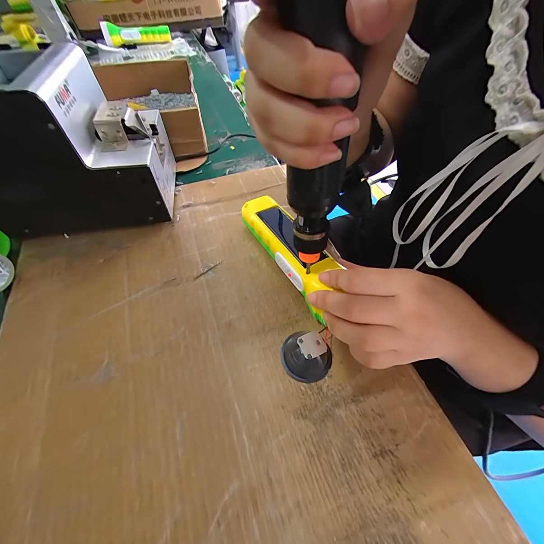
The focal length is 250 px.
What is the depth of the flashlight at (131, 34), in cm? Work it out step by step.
Opposite edges: (102, 33), (172, 38)
Actual size: about 18.7 cm
Size in the image = sqrt((172 - 102)^2 + (38 - 33)^2) = 70 px
Depth = focal length * actual size / size in the image = 250 * 18.7 / 70 = 66.8 cm
